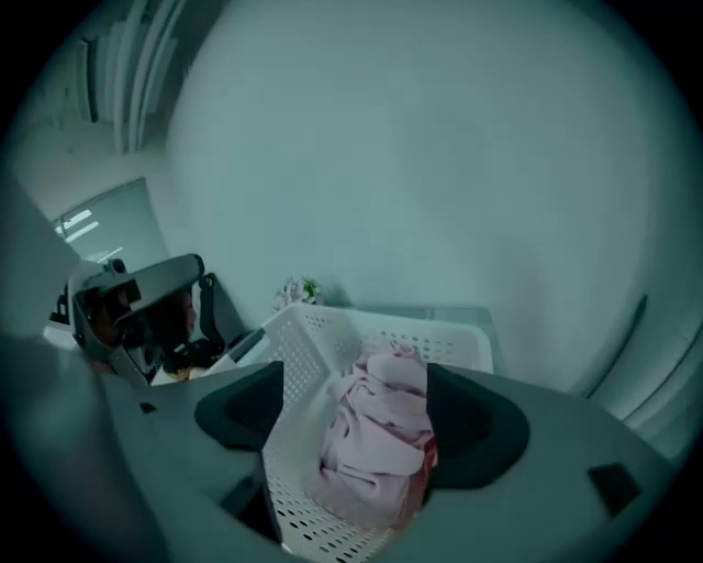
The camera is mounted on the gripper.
**Question:** Of the point at (401, 197) and the point at (446, 178), which sits deeper in the scene?
**Answer:** point at (401, 197)

**Question:** Of the point at (457, 239) and the point at (455, 152), which sits deeper in the scene?
**Answer:** point at (457, 239)

**Question:** Of the point at (470, 153) and the point at (468, 221), which sits deeper in the scene?
**Answer:** point at (468, 221)

**Question:** Does the gap between the lens and the point at (445, 225) exceed 31 inches?
**Answer:** No

**Question:** I need the actual distance from the point at (445, 225) to the point at (446, 178), not the on-screen one. (in inches) Digits only.
**Answer:** 4.8

**Question:** The point at (455, 152) to the point at (470, 153), how far, in inches? Digits only.
**Answer:** 1.5

